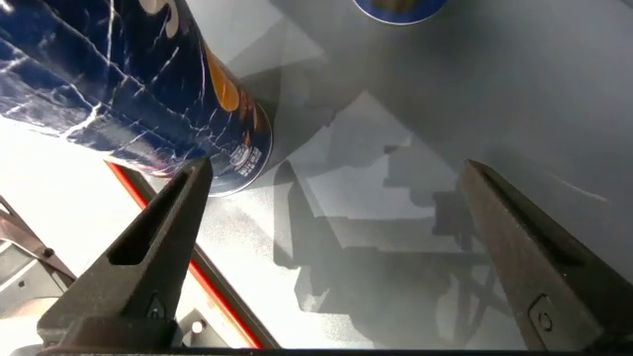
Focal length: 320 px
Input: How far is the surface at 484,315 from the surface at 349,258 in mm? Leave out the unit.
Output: 82
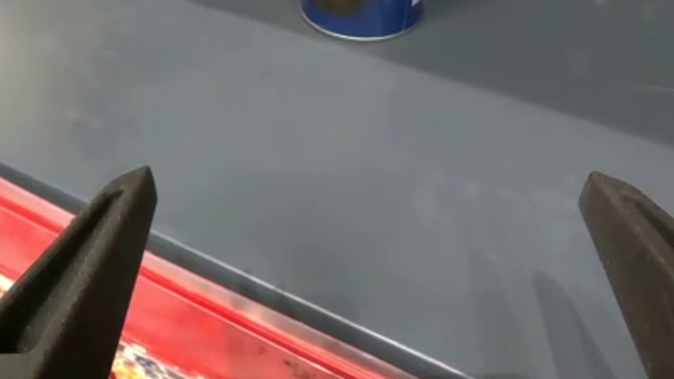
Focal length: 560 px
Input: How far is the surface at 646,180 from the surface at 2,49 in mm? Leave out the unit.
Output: 293
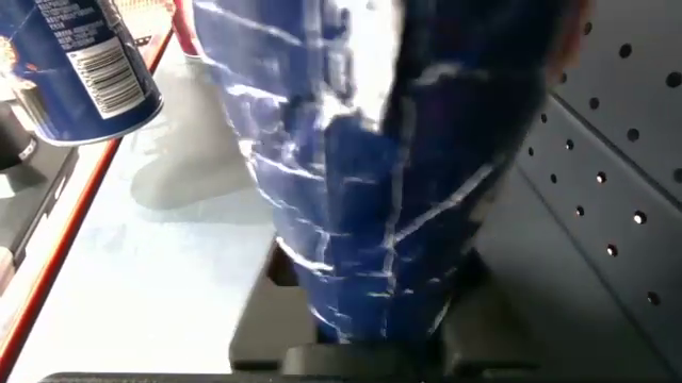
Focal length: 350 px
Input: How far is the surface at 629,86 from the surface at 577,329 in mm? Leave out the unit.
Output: 115
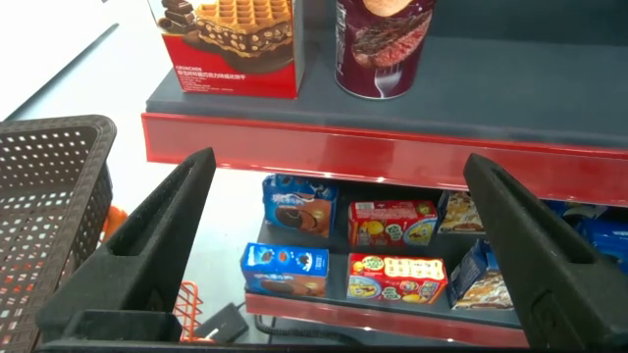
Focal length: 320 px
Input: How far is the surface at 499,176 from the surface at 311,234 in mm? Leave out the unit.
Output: 494
